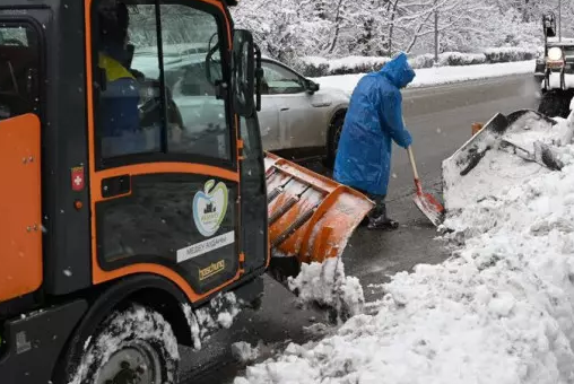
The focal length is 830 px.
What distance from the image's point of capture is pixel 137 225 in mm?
3665

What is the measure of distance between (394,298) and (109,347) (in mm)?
1696

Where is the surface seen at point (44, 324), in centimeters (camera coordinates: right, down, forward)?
(-93, 51, 326)

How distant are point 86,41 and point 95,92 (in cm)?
21

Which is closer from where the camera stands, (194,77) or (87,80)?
(87,80)

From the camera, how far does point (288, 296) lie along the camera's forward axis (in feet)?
19.9

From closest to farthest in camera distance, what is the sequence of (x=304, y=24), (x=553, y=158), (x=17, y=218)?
(x=17, y=218), (x=553, y=158), (x=304, y=24)

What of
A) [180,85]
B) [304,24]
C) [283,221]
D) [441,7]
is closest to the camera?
[180,85]

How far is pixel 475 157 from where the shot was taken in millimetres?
8227

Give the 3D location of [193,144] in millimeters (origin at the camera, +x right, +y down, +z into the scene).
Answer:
(-448, -235, 4010)

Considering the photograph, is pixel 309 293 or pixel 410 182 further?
pixel 410 182

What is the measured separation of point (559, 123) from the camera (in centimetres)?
884

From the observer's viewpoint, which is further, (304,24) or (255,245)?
(304,24)

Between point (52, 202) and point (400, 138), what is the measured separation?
4724 millimetres

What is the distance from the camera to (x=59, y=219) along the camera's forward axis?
3.25 metres

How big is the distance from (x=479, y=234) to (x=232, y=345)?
8.76 ft

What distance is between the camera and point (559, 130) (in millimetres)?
8647

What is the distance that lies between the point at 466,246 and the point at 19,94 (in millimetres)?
3850

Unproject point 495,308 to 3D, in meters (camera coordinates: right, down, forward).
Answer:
(1.04, 0.58, 4.14)

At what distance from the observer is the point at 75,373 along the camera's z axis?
340 centimetres

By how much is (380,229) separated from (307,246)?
7.85 ft

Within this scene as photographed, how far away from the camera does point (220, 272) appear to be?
431cm

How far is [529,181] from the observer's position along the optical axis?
7.31 meters
